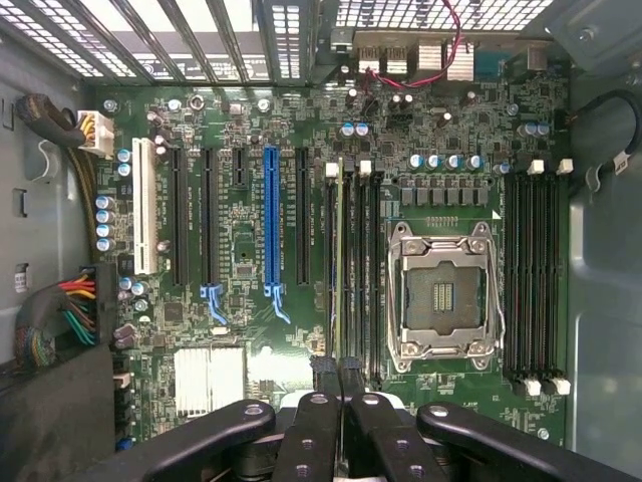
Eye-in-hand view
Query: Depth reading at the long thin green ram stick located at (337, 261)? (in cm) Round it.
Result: 26cm
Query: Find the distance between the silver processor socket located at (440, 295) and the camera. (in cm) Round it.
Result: 27cm
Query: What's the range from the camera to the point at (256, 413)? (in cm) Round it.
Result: 10cm
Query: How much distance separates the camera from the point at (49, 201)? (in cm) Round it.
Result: 22cm
